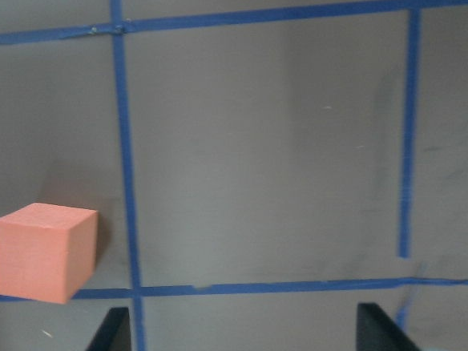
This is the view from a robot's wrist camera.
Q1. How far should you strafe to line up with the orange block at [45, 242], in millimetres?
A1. Left by 142 mm

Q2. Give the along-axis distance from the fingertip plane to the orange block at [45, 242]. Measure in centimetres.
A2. Approximately 12.3 cm

